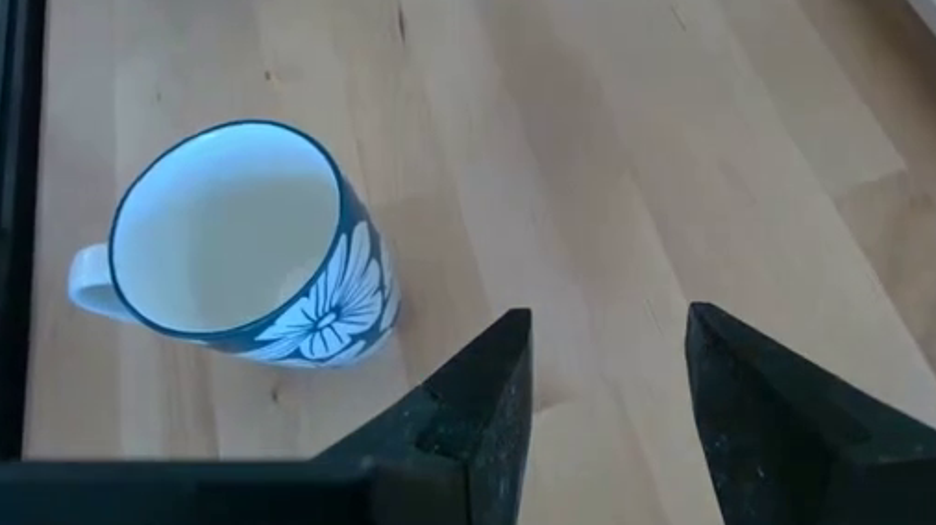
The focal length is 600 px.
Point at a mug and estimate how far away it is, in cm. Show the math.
Position in the image: (243, 263)
Opposite edges: (216, 350), (282, 124)
Size in pixels = √((282 - 216)² + (350 - 124)²) = 235 px
Physical size ≈ 8.4 cm
Distance = focal length · physical size / size in pixels = 600 · 8.4 / 235 = 21.4 cm
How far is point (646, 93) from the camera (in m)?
0.349
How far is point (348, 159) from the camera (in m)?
0.344
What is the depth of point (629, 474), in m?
0.267
